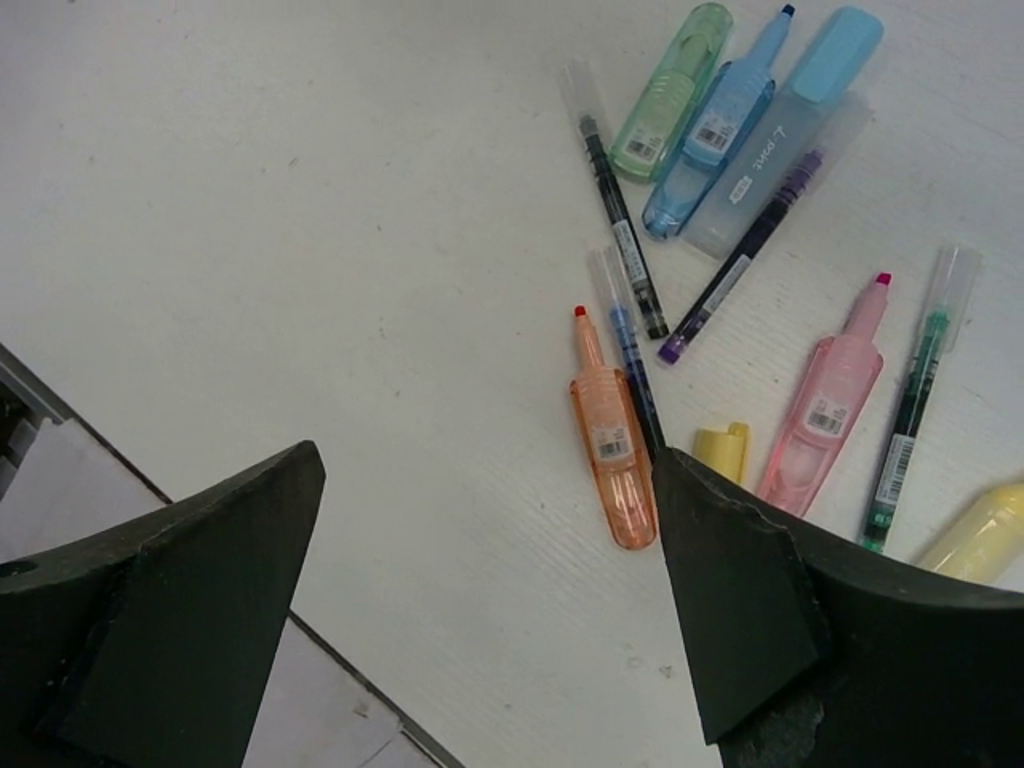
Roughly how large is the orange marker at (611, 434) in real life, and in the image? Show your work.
True size ≈ 11.7 cm
Edge pixels: (576, 307), (643, 546)
Size in pixels = sqrt((643 - 576)^2 + (546 - 307)^2) = 248 px
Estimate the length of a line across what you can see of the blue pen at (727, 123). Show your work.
True size ≈ 2.5 cm
Edge pixels: (699, 107), (746, 135)
Size in pixels = sqrt((746 - 699)^2 + (135 - 107)^2) = 55 px
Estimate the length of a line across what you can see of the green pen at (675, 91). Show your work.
True size ≈ 2.3 cm
Edge pixels: (652, 78), (695, 103)
Size in pixels = sqrt((695 - 652)^2 + (103 - 78)^2) = 50 px
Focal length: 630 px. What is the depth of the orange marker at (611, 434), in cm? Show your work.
Depth = focal length * true size / size in pixels = 630 * 11.7 / 248 = 29.7 cm
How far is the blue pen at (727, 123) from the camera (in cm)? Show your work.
Depth = focal length * true size / size in pixels = 630 * 2.5 / 55 = 28.6 cm
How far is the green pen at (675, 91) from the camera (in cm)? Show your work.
Depth = focal length * true size / size in pixels = 630 * 2.3 / 50 = 29.0 cm
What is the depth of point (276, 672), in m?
0.345
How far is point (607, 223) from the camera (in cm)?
30.5
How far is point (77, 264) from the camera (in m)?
0.389
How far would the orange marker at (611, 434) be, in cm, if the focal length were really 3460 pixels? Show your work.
Depth = focal length * true size / size in pixels = 3460 * 11.7 / 248 = 163.2 cm
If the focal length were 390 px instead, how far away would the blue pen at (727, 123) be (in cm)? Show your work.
Depth = focal length * true size / size in pixels = 390 * 2.5 / 55 = 17.7 cm
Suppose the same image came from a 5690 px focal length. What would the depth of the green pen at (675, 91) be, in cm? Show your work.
Depth = focal length * true size / size in pixels = 5690 * 2.3 / 50 = 261.7 cm
